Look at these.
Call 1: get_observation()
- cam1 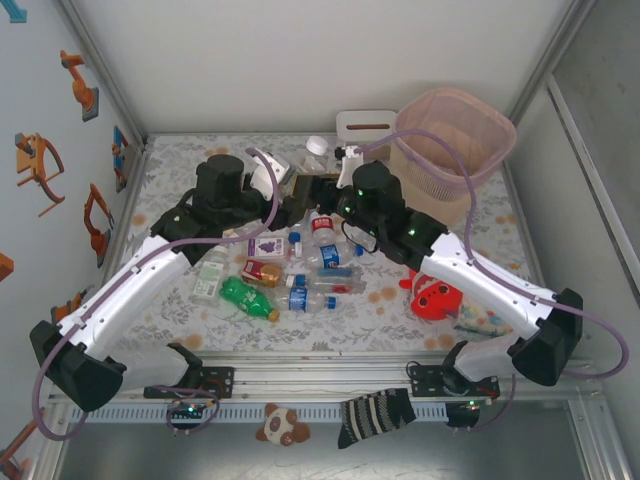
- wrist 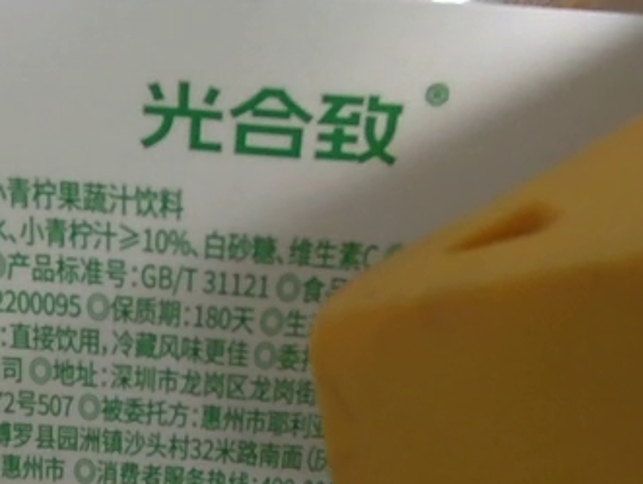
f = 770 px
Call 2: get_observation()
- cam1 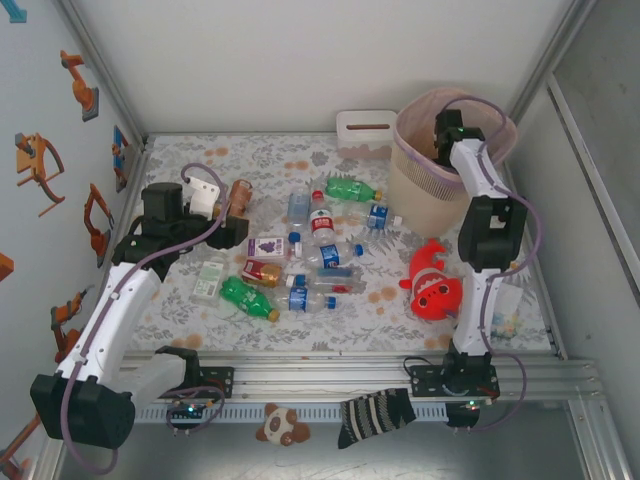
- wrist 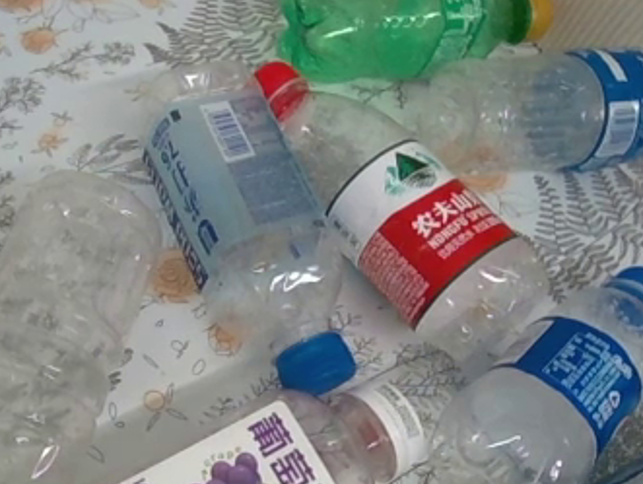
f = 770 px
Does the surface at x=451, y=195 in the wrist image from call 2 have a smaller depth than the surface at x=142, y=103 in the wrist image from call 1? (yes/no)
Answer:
No
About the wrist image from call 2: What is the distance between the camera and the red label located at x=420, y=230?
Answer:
337 millimetres
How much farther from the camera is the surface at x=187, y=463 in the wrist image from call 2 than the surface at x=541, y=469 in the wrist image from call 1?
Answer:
237 millimetres
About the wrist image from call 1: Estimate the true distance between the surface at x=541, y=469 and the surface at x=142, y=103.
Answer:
33 millimetres
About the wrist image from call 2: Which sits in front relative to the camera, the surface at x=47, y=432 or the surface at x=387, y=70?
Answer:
The surface at x=47, y=432
